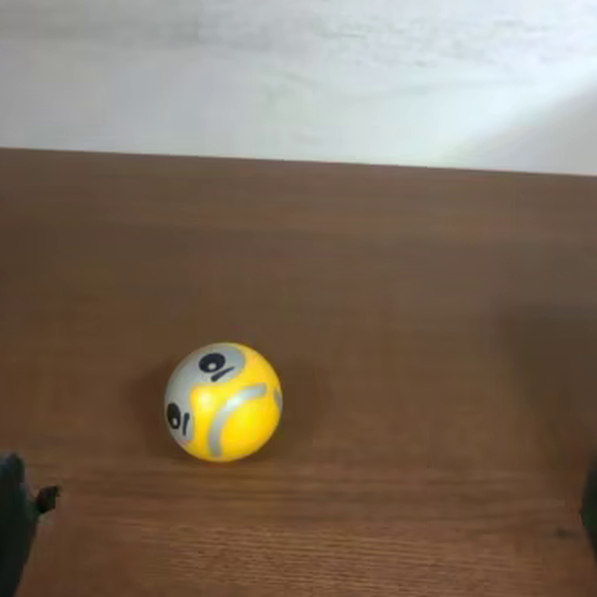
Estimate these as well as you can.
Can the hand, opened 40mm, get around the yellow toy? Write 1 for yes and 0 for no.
0
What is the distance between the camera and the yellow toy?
approx. 268mm
